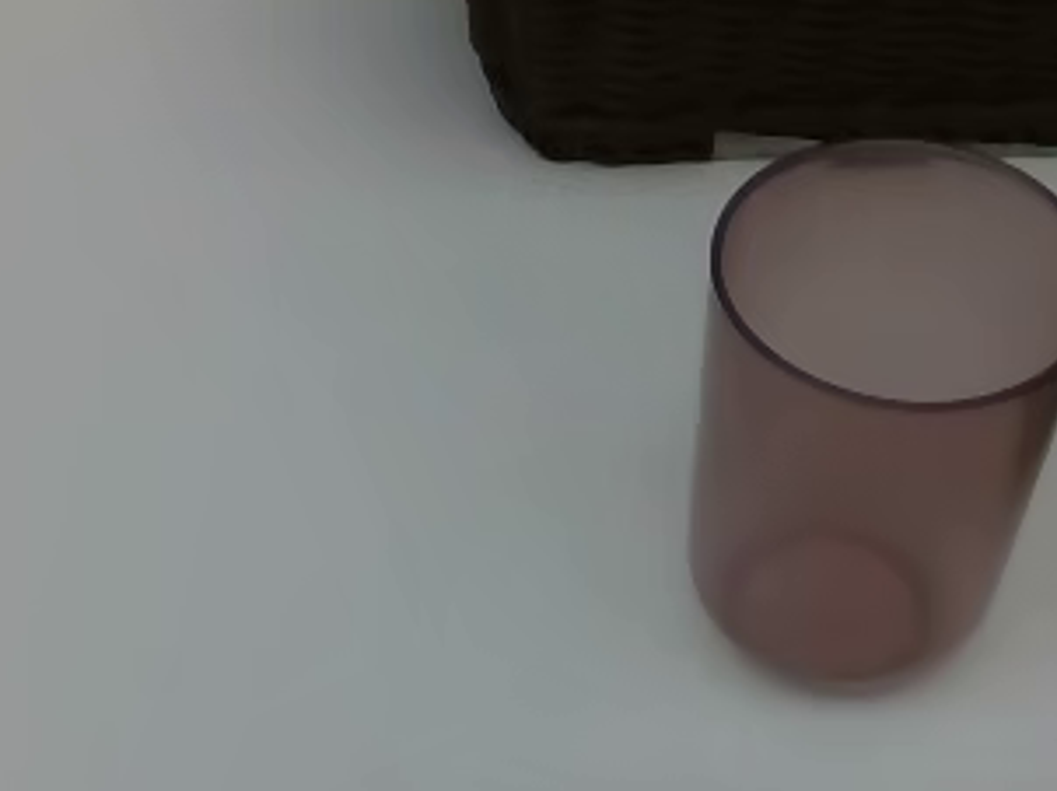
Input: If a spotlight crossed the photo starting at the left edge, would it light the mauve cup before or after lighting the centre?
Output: after
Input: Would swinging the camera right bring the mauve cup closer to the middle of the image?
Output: yes
